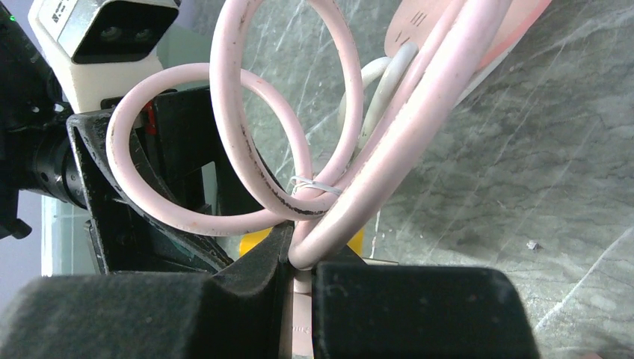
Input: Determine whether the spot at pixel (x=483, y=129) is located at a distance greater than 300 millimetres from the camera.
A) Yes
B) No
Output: B
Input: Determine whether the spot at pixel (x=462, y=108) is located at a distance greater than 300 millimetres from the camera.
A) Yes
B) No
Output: B
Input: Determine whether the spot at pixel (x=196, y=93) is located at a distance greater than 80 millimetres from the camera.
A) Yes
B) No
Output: A
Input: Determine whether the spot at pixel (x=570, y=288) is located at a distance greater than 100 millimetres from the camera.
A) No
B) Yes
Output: B
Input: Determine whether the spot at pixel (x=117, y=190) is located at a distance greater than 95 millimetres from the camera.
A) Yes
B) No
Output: A
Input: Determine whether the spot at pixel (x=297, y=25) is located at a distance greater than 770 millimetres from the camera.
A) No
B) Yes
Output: A
